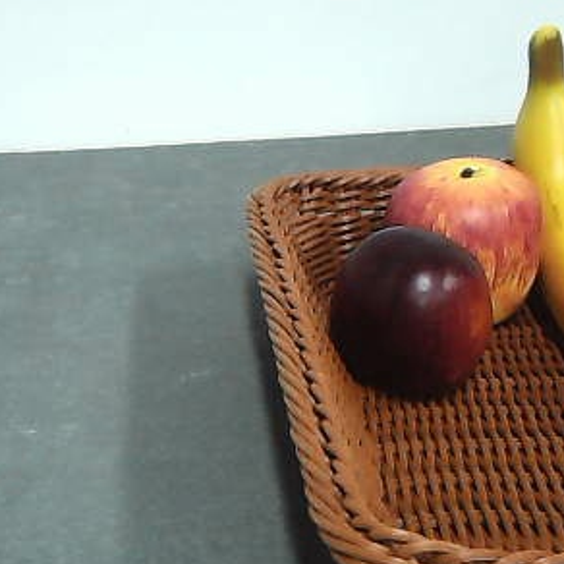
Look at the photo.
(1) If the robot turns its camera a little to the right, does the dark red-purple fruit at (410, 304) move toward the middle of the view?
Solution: yes
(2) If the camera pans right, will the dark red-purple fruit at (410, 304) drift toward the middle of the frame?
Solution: yes
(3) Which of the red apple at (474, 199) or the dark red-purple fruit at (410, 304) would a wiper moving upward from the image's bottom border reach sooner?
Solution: the dark red-purple fruit
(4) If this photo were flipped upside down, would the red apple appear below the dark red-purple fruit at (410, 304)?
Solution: yes
